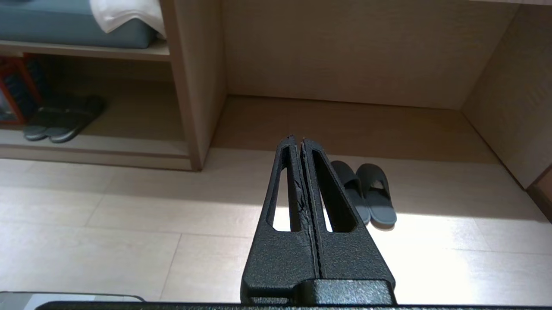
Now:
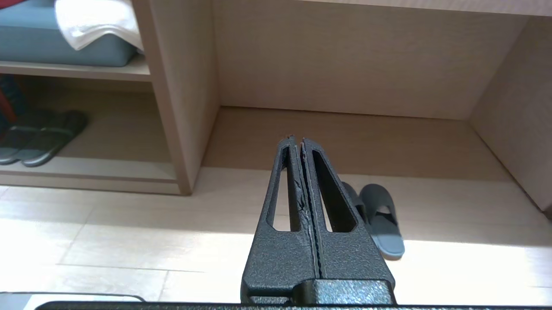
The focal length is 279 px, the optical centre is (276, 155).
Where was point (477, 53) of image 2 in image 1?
[468, 45]
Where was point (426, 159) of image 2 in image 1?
[420, 144]
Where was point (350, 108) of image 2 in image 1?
[349, 97]
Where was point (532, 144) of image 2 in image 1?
[517, 129]
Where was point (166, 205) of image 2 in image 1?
[178, 179]
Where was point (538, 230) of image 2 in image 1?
[520, 206]
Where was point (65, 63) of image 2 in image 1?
[95, 45]
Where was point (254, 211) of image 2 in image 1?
[259, 187]
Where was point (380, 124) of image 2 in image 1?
[377, 112]
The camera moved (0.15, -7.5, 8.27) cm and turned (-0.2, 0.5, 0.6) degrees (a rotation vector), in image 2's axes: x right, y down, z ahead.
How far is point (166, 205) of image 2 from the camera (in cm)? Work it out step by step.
Match in image 1: (178, 179)
Lens distortion: small
Without the rotation = (178, 179) rotated by (0.2, -0.5, -0.6) degrees = (176, 179)
Disparity in y = 179 − 205 = -26 px
Pixels from centre = 179 − 155 = 24 px
Depth = (focal length × move down − pixels from centre × move ahead) / disparity = (279 × (-7.5) − 24 × 8.27) / (-26) = (-2092.5 − 198.48) / (-26) = -2290.98 / (-26) = 88.1 cm
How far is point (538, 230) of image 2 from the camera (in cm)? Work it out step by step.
Match in image 1: (520, 206)
Lens distortion: small
Without the rotation = (520, 206) rotated by (0.2, -0.5, -0.6) degrees = (516, 202)
Disparity in y = 202 − 230 = -28 px
Pixels from centre = 202 − 155 = 47 px
Depth = (focal length × move down − pixels from centre × move ahead) / disparity = (279 × (-7.5) − 47 × 8.27) / (-28) = (-2092.5 − 388.69) / (-28) = -2481.19 / (-28) = 88.6 cm
